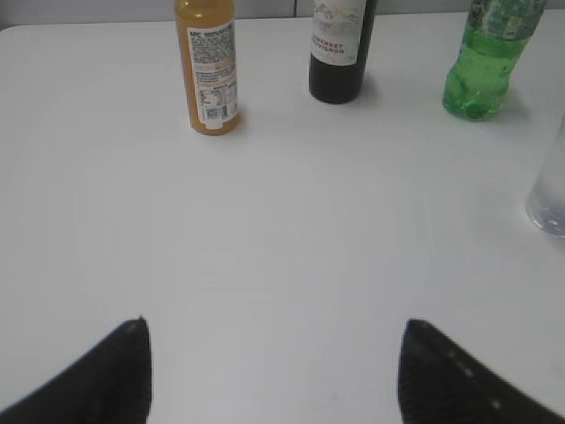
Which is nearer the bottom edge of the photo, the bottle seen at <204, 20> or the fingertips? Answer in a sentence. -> The fingertips are nearer the bottom of the photo than the bottle seen at <204, 20>.
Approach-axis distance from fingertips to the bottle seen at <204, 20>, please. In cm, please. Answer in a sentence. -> The axial distance from the jaws to the bottle seen at <204, 20> is 32.9 cm.
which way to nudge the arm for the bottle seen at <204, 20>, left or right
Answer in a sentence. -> With the gripper as reference, the bottle seen at <204, 20> sits to the left.
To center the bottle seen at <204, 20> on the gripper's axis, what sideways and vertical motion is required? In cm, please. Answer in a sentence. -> To line the gripper up with the bottle seen at <204, 20> in its own frame, it should move 5.2 cm left and 8.2 cm up.
